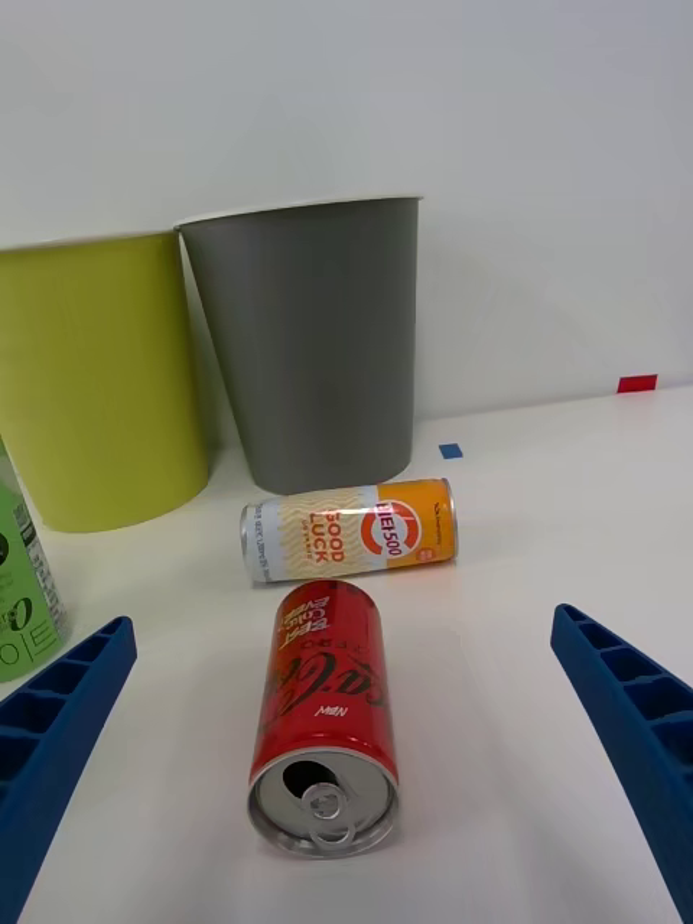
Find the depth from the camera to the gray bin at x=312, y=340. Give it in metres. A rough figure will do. 0.43 m
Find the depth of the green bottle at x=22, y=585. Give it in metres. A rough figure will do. 0.31 m
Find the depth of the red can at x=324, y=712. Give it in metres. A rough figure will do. 0.20 m
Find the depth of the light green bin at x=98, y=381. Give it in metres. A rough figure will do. 0.43 m
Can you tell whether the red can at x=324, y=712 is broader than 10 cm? no
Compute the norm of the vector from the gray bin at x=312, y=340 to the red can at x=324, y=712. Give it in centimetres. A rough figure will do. 30 cm
